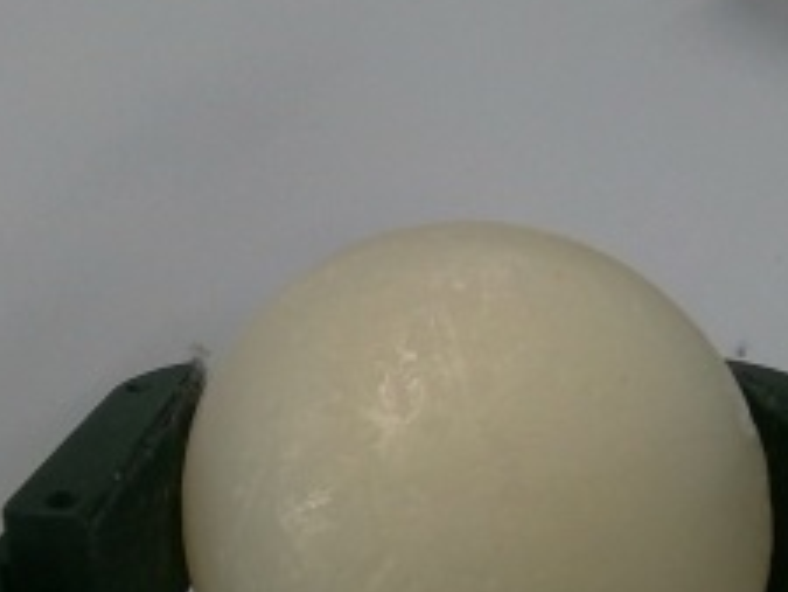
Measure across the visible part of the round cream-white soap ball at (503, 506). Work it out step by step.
Real span ≈ 6.2 cm
Endpoints: (183, 506), (768, 506)
Apparent span = 768 - 183 = 585 px
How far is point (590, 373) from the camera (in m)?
0.075
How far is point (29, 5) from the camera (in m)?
0.195
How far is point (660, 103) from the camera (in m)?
0.187
